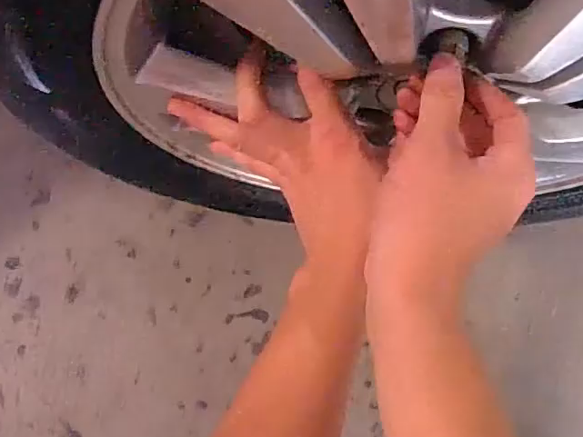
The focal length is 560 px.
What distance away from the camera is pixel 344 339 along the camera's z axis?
33.8cm

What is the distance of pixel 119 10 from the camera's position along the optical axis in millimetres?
277

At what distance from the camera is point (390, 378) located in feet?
0.90

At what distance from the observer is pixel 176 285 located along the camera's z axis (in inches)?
27.14

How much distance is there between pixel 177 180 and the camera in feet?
1.68

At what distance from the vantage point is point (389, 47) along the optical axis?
0.897 ft

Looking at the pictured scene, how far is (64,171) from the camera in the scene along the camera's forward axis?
28.75 inches

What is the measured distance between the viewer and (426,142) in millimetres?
271

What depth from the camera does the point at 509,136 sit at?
0.959 feet
